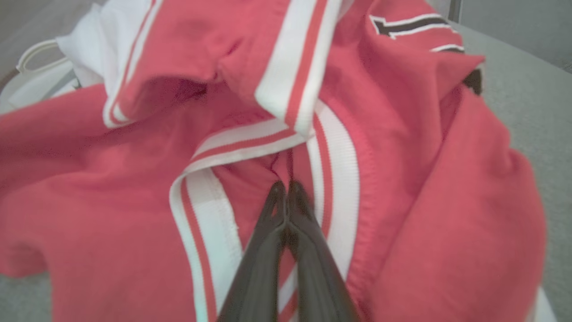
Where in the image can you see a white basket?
(40, 53)

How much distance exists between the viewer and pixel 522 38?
0.306m

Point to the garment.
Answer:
(447, 179)

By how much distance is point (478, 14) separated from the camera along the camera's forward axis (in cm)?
39.0
